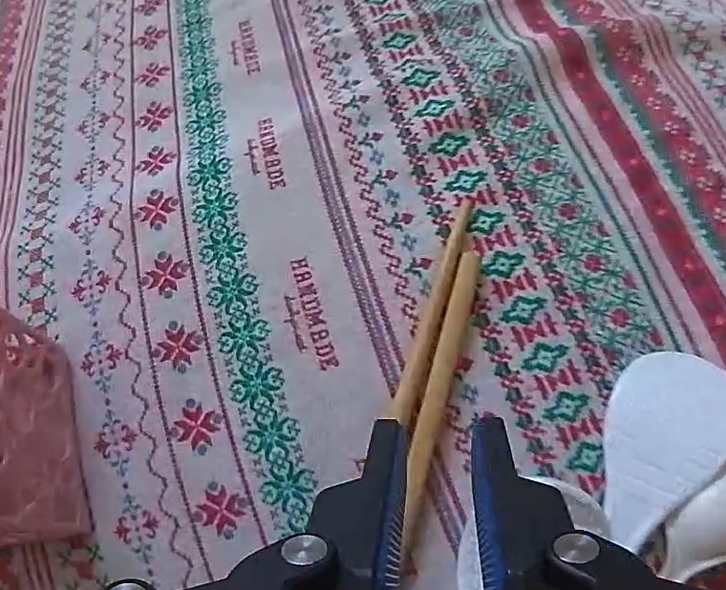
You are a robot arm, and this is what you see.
Input: Check whether the distance from the camera to the spot at (608, 347) exceeds 30 cm.
Output: No
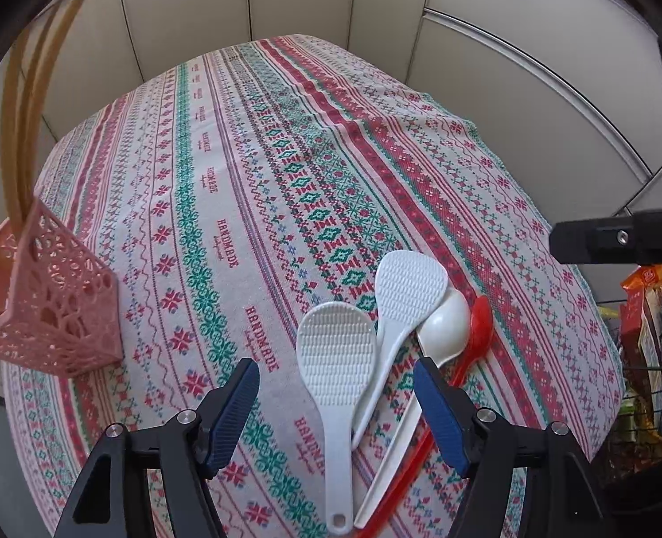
Input: Check whether the distance from the camera to the spot at (283, 117) exceeds 18 cm.
Output: Yes
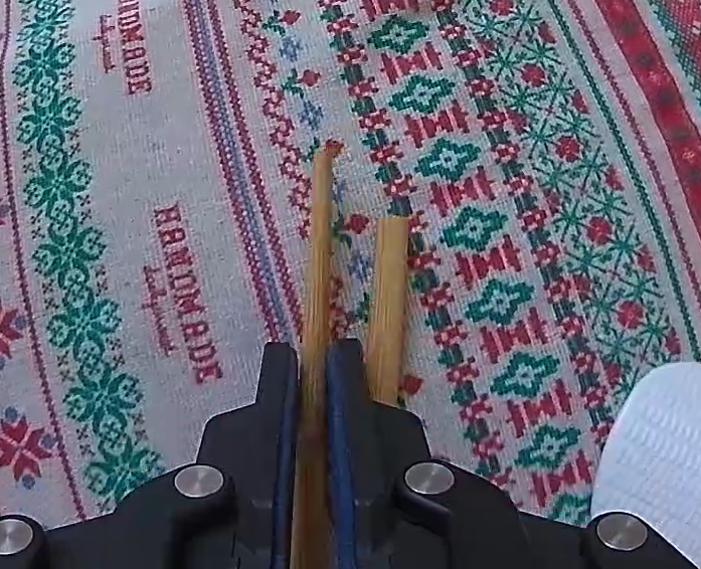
Input: Check whether the distance from the camera to the spot at (678, 237) exceeds 8 cm.
Output: Yes
